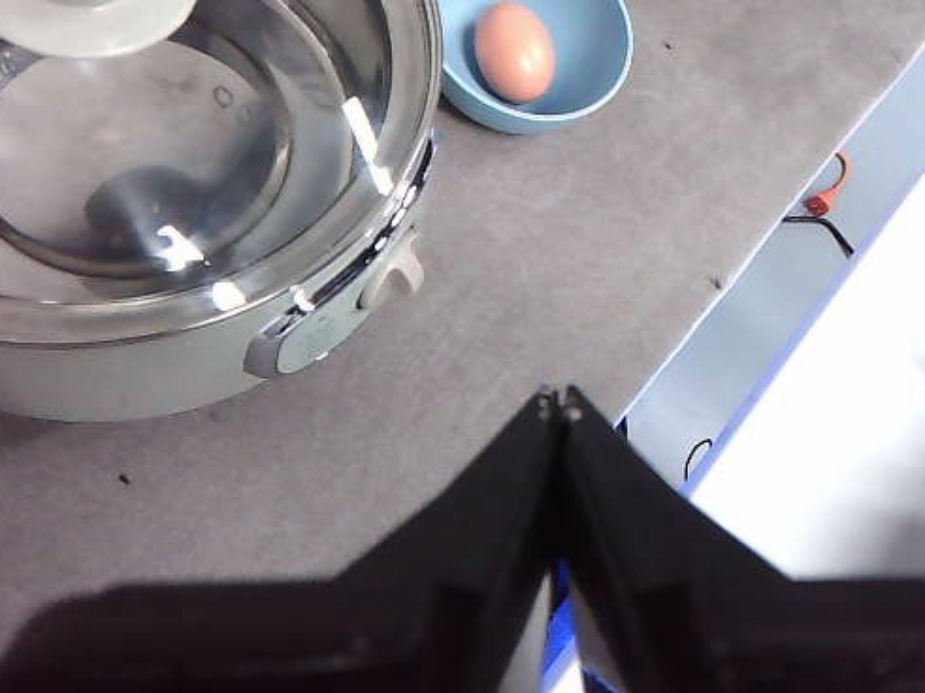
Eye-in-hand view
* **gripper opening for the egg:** 0.043 meters
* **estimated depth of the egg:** 0.469 meters
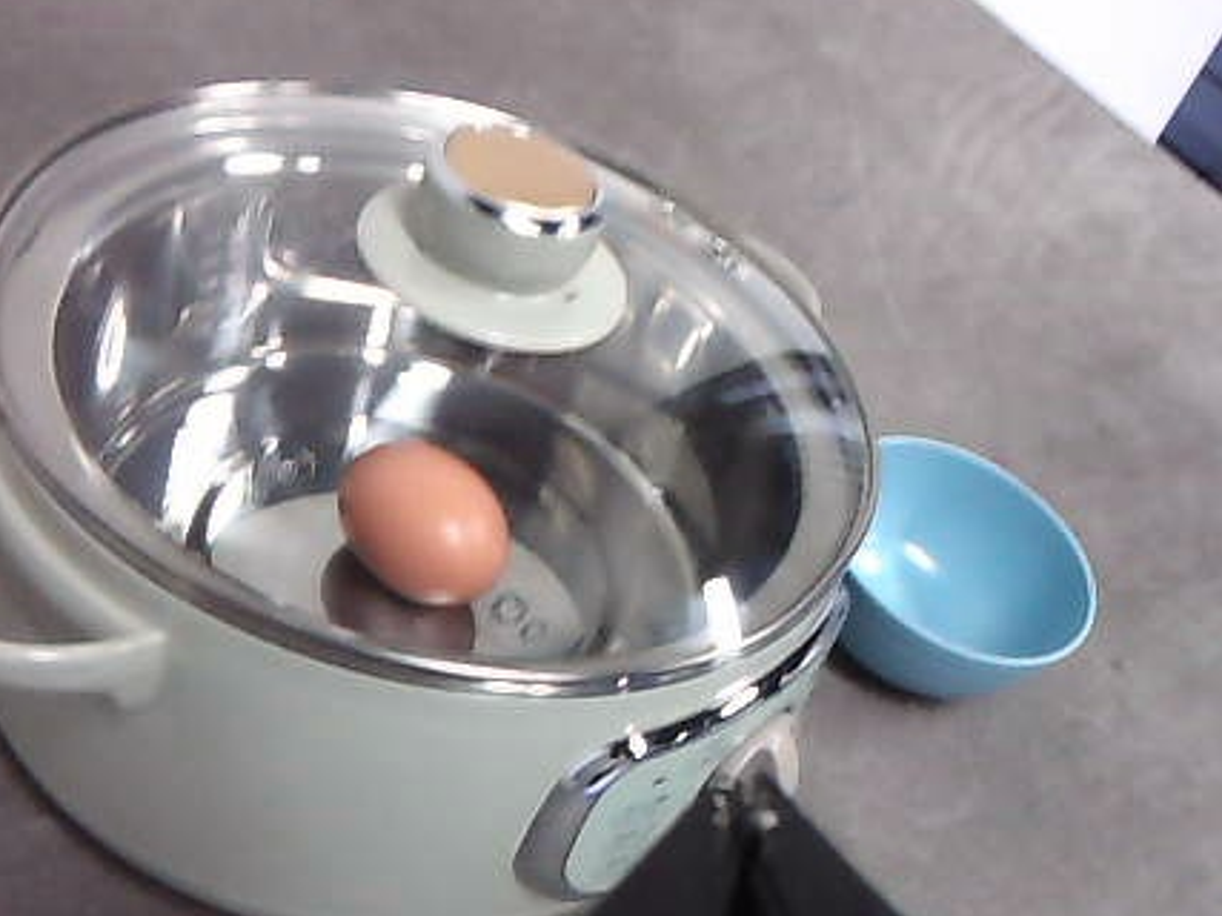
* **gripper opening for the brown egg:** 0.055 meters
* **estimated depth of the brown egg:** 0.381 meters
